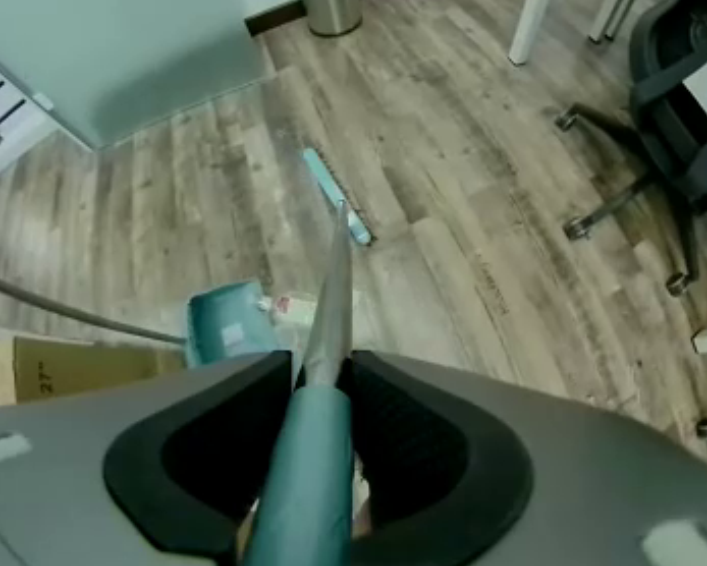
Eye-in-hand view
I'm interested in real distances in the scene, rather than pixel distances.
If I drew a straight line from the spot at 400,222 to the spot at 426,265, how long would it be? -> 13.6 centimetres
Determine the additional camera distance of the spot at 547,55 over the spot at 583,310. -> 14.0 centimetres
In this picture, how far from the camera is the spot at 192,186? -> 91.6 centimetres
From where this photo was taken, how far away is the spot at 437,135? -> 86.2 centimetres
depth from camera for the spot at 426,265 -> 80.0 centimetres
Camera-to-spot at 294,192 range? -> 87.4 centimetres
